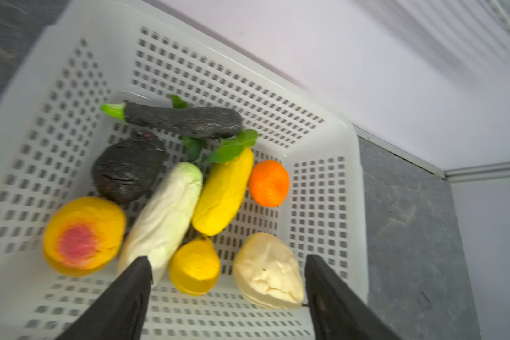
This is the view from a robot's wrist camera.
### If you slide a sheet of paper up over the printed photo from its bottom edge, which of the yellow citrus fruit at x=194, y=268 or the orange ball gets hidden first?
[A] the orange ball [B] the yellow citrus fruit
[B] the yellow citrus fruit

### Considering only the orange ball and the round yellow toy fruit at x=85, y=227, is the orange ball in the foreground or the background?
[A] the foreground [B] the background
[B] the background

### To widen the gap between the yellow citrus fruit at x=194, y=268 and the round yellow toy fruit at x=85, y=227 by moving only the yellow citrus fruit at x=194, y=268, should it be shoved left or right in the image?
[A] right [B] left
[A] right

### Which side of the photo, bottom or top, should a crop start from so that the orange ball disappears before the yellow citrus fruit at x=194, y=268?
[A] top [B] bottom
[A] top

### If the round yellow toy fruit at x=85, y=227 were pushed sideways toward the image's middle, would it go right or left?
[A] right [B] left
[A] right

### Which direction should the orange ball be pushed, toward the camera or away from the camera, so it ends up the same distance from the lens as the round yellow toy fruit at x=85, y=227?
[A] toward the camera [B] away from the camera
[A] toward the camera

